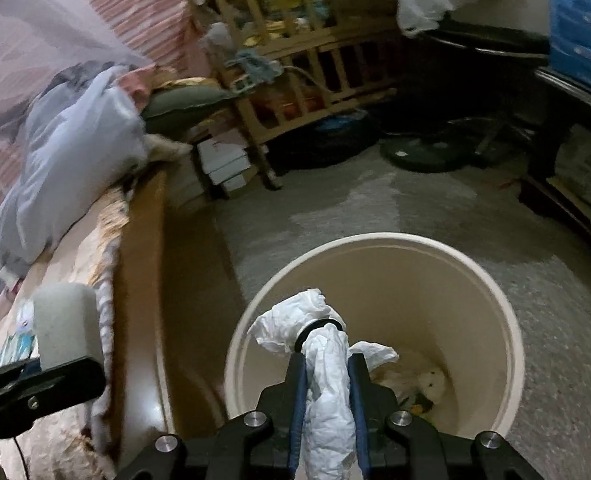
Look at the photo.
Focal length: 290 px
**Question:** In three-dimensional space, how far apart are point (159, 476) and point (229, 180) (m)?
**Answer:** 1.174 m.

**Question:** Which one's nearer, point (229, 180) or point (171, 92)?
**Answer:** Point (171, 92).

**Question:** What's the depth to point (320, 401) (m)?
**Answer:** 0.088 m.

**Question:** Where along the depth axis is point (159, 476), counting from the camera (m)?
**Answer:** 0.045 m.

